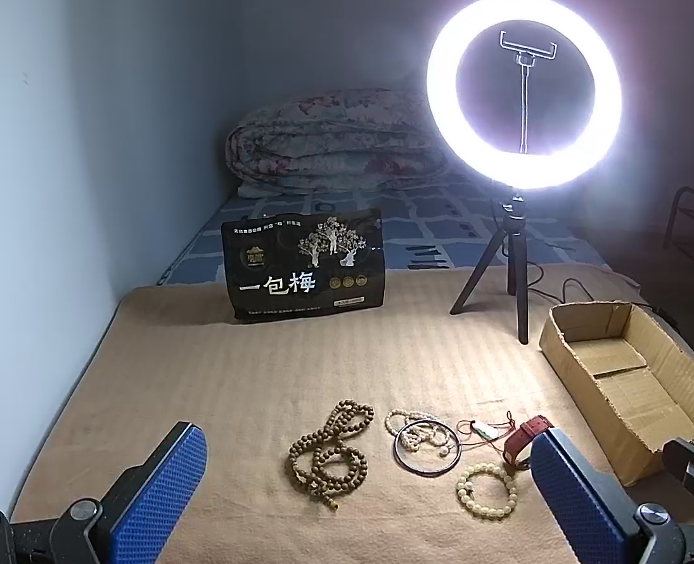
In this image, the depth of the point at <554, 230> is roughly ninety-four centimetres.
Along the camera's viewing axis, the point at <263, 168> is one hundred twenty centimetres out.
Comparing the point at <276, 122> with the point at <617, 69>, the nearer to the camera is the point at <617, 69>.
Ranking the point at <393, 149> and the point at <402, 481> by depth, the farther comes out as the point at <393, 149>.
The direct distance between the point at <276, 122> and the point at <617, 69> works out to ninety-eight centimetres.
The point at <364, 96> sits one hundred seventeen centimetres from the camera.
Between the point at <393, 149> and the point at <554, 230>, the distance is fifty-six centimetres.
